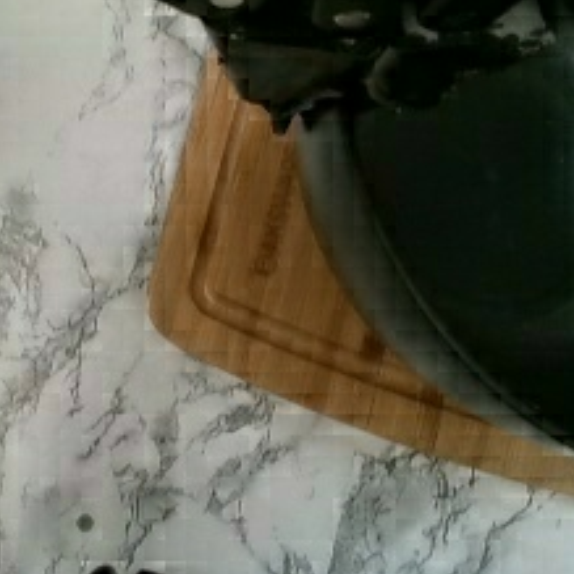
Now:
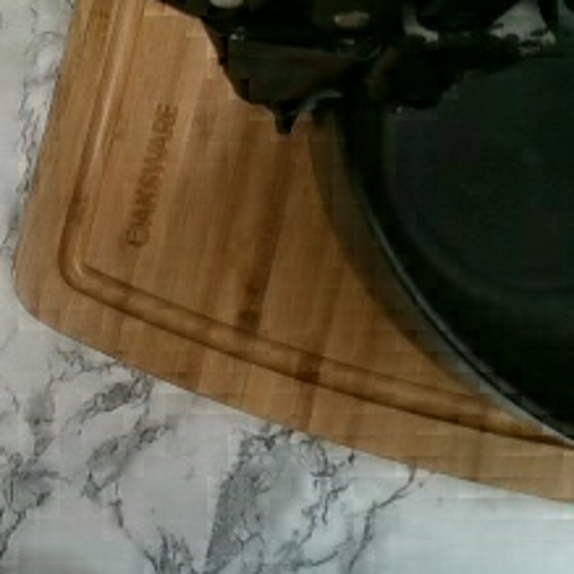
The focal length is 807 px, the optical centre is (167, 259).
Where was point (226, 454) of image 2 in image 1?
[347, 476]
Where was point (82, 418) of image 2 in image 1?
[205, 438]
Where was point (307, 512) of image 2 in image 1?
[428, 533]
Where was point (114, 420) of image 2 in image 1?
[236, 441]
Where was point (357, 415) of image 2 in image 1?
[483, 436]
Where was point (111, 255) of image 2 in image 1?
[240, 283]
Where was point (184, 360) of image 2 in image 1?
[311, 382]
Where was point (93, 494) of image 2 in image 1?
[216, 510]
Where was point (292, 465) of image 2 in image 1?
[412, 487]
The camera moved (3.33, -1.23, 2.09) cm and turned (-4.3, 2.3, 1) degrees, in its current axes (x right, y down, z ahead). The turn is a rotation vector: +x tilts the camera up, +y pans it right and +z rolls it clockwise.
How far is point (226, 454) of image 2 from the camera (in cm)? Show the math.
Match in image 1: (347, 476)
Lens distortion: small
Corrected for the turn = (347, 476) rotated by (4.3, -2.3, -1) degrees = (314, 408)
Parallax in x = 314 - 226 = 88 px
Pixels from centre = 314 - 167 = 147 px
Depth = (focal length × move right - pixels from centre × move ahead) / parallax = (807 × 3.33 - 147 × 2.09) / 88 = (2687.31 - 307.23) / 88 = 2380.08 / 88 = 27.0 cm
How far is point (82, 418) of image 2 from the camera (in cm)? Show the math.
Match in image 1: (205, 438)
Lens distortion: small
Corrected for the turn = (205, 438) rotated by (4.3, -2.3, -1) degrees = (175, 375)
Parallax in x = 175 - 82 = 93 px
Pixels from centre = 175 - 167 = 8 px
Depth = (focal length × move right - pixels from centre × move ahead) / parallax = (807 × 3.33 - 8 × 2.09) / 93 = (2687.31 - 16.72) / 93 = 2670.59 / 93 = 28.7 cm
